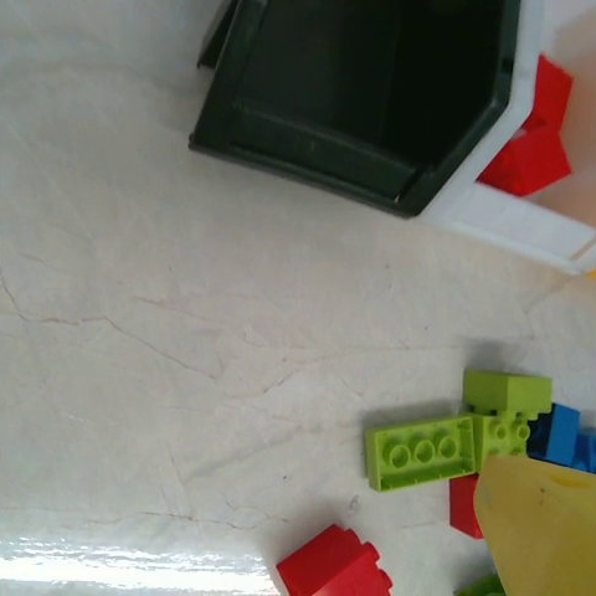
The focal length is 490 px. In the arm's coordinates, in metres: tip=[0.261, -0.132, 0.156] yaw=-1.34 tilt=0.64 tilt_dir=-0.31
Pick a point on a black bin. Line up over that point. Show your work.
Black bin: pixel (363, 99)
Going straight down, the gripper lands at: (120, 401)
Gap right in the image ≈ 0.129 m
Gap up in the image ≈ 0.160 m
Image right, in the arm's axes = (cos(yaw), sin(yaw)) = (cos(-1.34), sin(-1.34)) = (0.229, -0.973)
Image up, in the arm's axes = (-sin(yaw), cos(yaw)) = (0.973, 0.229)
Move = gap right × image right + gap up × image up = 0.129 × (0.229, -0.973) + 0.160 × (0.973, 0.229) = (0.185, -0.089) m
Target = tip + move = (0.261, -0.132) + (0.185, -0.089) = (0.446, -0.221) m
Length of the move = √(0.185² + (-0.089)²) = 0.205 m
Lined up already (within 0.02 m)? 0.205 ≥ 0.02, so no
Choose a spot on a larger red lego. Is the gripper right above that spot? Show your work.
Larger red lego: pixel (332, 565)
Going straight down, the gripper lands at: (120, 401)
Gap right in the image ≈ 0.096 m
Gap up in the image ≈ -0.078 m
Image right, in the arm's axes = (cos(yaw), sin(yaw)) = (cos(-1.34), sin(-1.34)) = (0.229, -0.973)
Image up, in the arm's axes = (-sin(yaw), cos(yaw)) = (0.973, 0.229)
Move = gap right × image right + gap up × image up = 0.096 × (0.229, -0.973) + (-0.078) × (0.973, 0.229) = (-0.054, -0.111) m
Target = tip + move = (0.261, -0.132) + (-0.054, -0.111) = (0.207, -0.243) m
Length of the move = √((-0.054)² + (-0.111)²) = 0.123 m
Lined up (within 0.02 m)? 0.123 ≥ 0.02, so no
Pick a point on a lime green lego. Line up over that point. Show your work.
Lime green lego: pixel (501, 435)
Going straight down, the gripper lands at: (120, 401)
Gap right in the image ≈ 0.204 m
Gap up in the image ≈ -0.025 m
Image right, in the arm's axes = (cos(yaw), sin(yaw)) = (cos(-1.34), sin(-1.34)) = (0.229, -0.973)
Image up, in the arm's axes = (-sin(yaw), cos(yaw)) = (0.973, 0.229)
Move = gap right × image right + gap up × image up = 0.204 × (0.229, -0.973) + (-0.025) × (0.973, 0.229) = (0.022, -0.204) m
Target = tip + move = (0.261, -0.132) + (0.022, -0.204) = (0.283, -0.336) m
Length of the move = √(0.022² + (-0.204)²) = 0.205 m
Lined up already (within 0.02 m)? 0.205 ≥ 0.02, so no
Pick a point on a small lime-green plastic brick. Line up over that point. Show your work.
Small lime-green plastic brick: pixel (431, 450)
Going straight down, the gripper lands at: (120, 401)
Gap right in the image ≈ 0.163 m
Gap up in the image ≈ -0.032 m
Image right, in the arm's axes = (cos(yaw), sin(yaw)) = (cos(-1.34), sin(-1.34)) = (0.229, -0.973)
Image up, in the arm's axes = (-sin(yaw), cos(yaw)) = (0.973, 0.229)
Move = gap right × image right + gap up × image up = 0.163 × (0.229, -0.973) + (-0.032) × (0.973, 0.229) = (0.006, -0.166) m
Target = tip + move = (0.261, -0.132) + (0.006, -0.166) = (0.267, -0.298) m
Length of the move = √(0.006² + (-0.166)²) = 0.166 m
Lined up already (within 0.02 m)? 0.166 ≥ 0.02, so no
